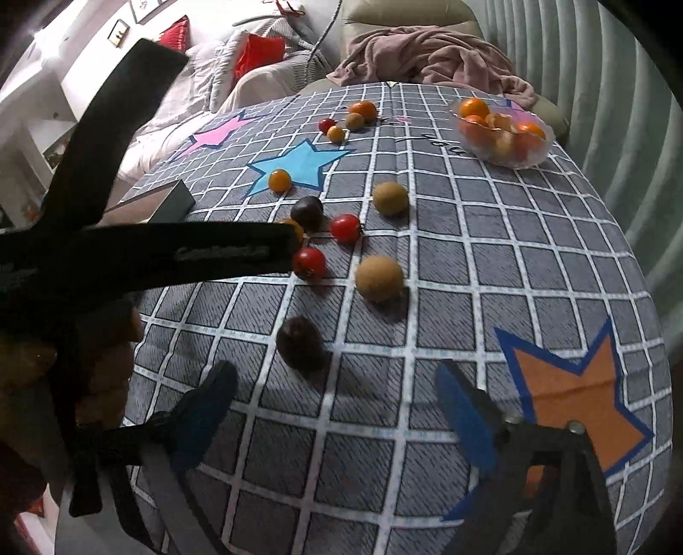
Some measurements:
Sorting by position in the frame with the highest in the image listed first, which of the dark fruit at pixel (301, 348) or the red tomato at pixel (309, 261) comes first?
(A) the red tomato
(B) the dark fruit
(A) the red tomato
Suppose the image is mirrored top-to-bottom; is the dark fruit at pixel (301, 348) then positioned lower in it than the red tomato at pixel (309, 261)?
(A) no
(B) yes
(A) no
